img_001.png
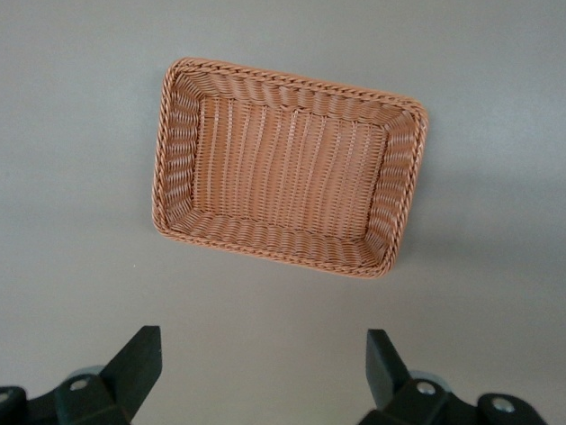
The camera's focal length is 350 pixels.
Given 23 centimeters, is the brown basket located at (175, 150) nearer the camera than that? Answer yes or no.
No.
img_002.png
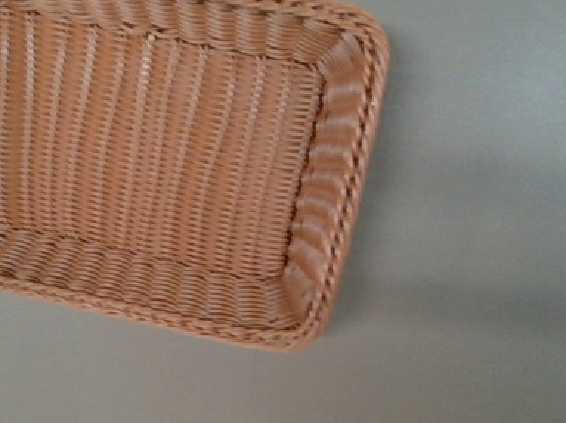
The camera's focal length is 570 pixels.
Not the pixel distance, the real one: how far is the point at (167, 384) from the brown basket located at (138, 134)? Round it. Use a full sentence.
distance from the point at (167, 384) to the brown basket located at (138, 134) is roughly 22 centimeters
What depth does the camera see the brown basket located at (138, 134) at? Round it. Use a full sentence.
As far as I can tell, the brown basket located at (138, 134) is 45 centimeters from the camera.
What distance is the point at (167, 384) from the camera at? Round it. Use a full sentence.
The photo places the point at (167, 384) at a depth of 50 centimeters.
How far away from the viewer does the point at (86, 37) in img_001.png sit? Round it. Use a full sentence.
The distance between the lens and the point at (86, 37) in img_001.png is 51 centimeters.
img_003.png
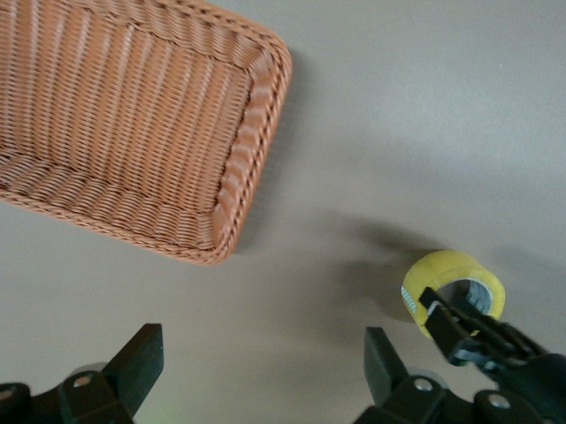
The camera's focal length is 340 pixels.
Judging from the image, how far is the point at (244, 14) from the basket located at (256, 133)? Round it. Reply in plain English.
Straight-line distance, the point at (244, 14) to the basket located at (256, 133): 13 centimeters.
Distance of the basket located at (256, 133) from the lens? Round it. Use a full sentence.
The distance from the camera to the basket located at (256, 133) is 34 centimeters.
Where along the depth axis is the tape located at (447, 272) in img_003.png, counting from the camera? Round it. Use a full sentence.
The estimated depth of the tape located at (447, 272) in img_003.png from the camera is 40 centimeters.
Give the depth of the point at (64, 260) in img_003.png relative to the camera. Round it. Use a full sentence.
The scene depth at the point at (64, 260) in img_003.png is 44 centimeters.
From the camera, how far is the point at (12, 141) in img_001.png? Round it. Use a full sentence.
The distance from the camera to the point at (12, 141) in img_001.png is 55 centimeters.
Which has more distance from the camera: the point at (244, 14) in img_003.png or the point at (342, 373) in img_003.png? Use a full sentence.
Seen from the camera, of the point at (342, 373) in img_003.png and the point at (244, 14) in img_003.png the further one is the point at (342, 373) in img_003.png.
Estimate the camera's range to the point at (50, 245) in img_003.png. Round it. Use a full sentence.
The camera sees the point at (50, 245) in img_003.png at a depth of 43 centimeters.
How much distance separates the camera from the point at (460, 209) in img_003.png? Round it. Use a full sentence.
The photo places the point at (460, 209) in img_003.png at a depth of 43 centimeters.
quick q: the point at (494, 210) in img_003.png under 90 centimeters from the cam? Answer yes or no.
Yes.
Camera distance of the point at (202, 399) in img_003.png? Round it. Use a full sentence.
Relative to the camera, the point at (202, 399) in img_003.png sits at a depth of 52 centimeters.
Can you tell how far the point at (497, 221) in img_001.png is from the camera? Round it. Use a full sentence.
The photo places the point at (497, 221) in img_001.png at a depth of 52 centimeters.
